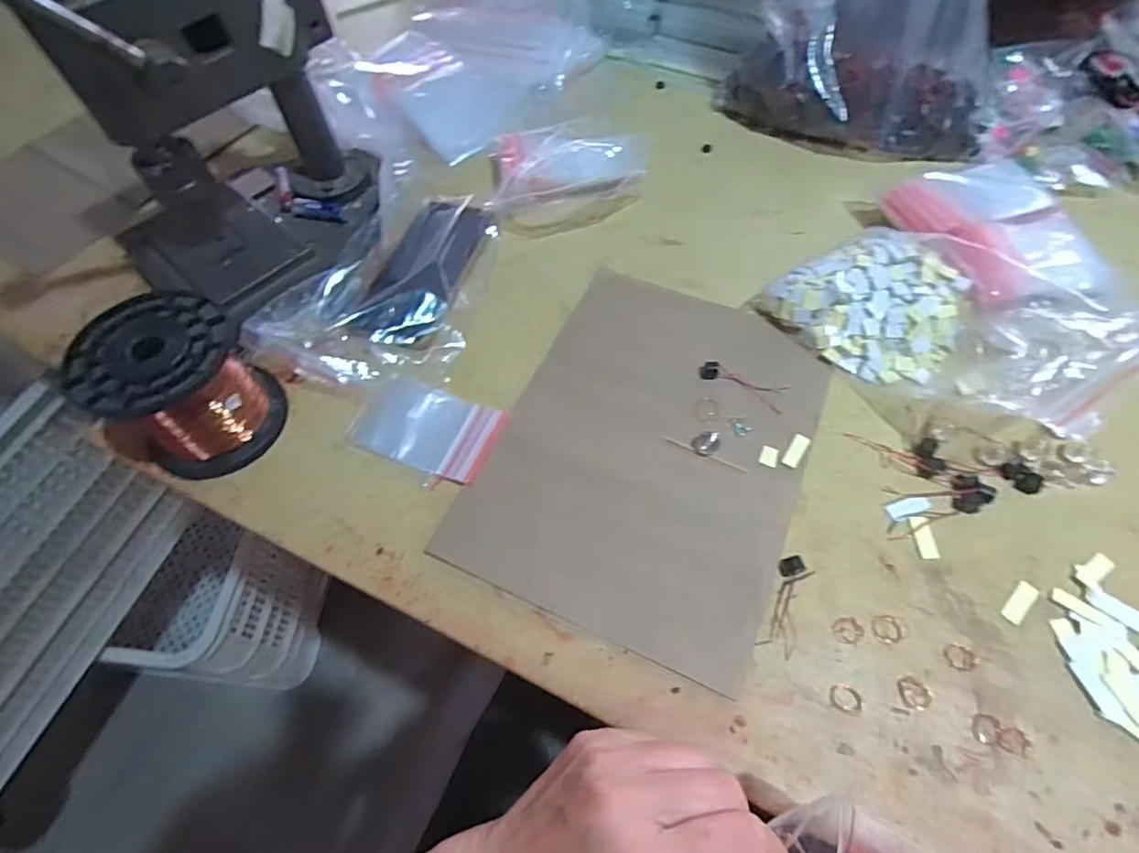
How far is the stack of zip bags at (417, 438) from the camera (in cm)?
41.0
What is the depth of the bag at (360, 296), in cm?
47.0
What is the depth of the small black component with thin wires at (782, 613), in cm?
34.0
